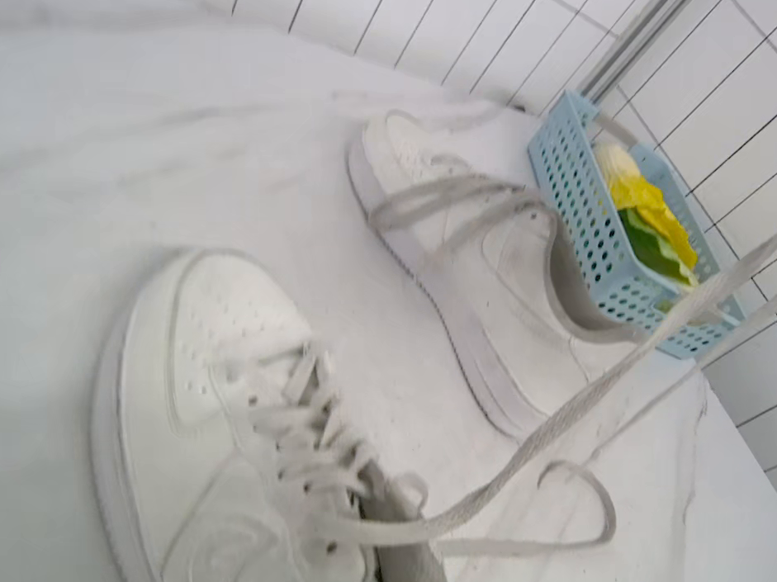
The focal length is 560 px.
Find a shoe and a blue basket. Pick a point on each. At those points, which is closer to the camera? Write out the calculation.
Shoe: pixel (469, 229), depth ≈ 38.0 cm
Blue basket: pixel (634, 294), depth ≈ 52.5 cm
Comparison: 38.0 < 52.5
Answer: shoe
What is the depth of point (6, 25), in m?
0.324
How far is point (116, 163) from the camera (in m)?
0.322
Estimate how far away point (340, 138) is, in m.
0.474
